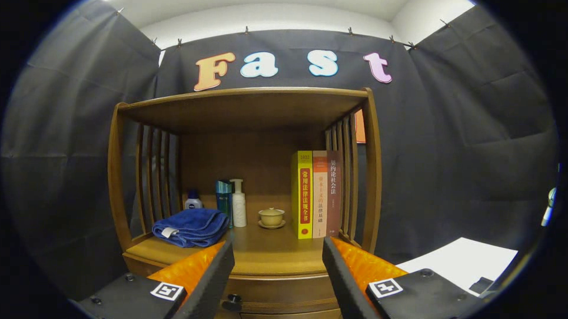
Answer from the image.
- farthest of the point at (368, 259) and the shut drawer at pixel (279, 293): the shut drawer at pixel (279, 293)
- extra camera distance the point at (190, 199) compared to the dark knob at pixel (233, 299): 339 mm
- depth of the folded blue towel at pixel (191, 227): 420 mm
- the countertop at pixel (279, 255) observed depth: 385 mm
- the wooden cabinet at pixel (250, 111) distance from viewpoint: 454 mm
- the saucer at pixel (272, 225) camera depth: 578 mm
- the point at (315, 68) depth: 1003 mm
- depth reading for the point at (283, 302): 282 mm
